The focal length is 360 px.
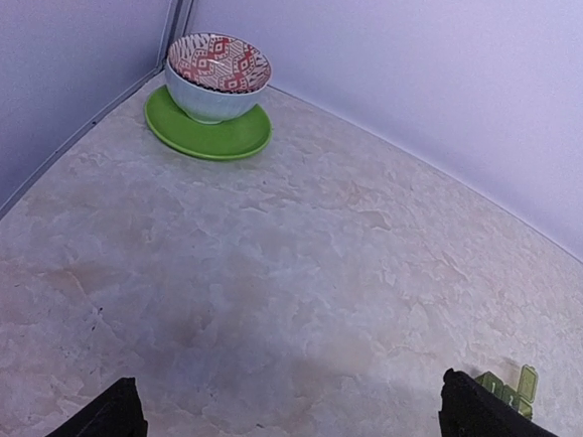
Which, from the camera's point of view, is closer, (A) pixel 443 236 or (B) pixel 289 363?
(B) pixel 289 363

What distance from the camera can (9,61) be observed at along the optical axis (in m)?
0.214

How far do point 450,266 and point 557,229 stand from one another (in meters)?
0.423

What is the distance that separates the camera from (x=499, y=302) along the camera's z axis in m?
0.403

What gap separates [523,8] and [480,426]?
553 millimetres

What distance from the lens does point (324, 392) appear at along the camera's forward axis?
25.0 centimetres

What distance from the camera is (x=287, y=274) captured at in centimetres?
31.1

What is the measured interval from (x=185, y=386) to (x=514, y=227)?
1.924 feet

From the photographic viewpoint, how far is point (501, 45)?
1.397 feet

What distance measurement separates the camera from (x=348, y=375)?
26.8cm

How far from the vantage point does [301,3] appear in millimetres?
458

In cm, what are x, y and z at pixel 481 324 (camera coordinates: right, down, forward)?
(22.3, 12.3, 36.3)

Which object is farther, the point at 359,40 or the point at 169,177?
the point at 359,40

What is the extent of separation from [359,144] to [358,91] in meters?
0.100

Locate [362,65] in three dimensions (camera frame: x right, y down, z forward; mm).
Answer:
(110, -235, 507)

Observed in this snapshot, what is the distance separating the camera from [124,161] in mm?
322

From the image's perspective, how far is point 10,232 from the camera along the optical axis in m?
0.227

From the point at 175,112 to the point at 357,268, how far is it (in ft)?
0.876

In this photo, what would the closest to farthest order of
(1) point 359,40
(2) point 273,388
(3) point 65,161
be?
1. (2) point 273,388
2. (3) point 65,161
3. (1) point 359,40

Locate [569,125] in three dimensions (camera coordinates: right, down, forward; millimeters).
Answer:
(480, -162, 470)

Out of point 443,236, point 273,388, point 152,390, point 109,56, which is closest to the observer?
point 152,390

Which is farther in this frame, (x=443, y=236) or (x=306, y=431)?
(x=443, y=236)

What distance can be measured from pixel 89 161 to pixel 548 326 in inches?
24.58
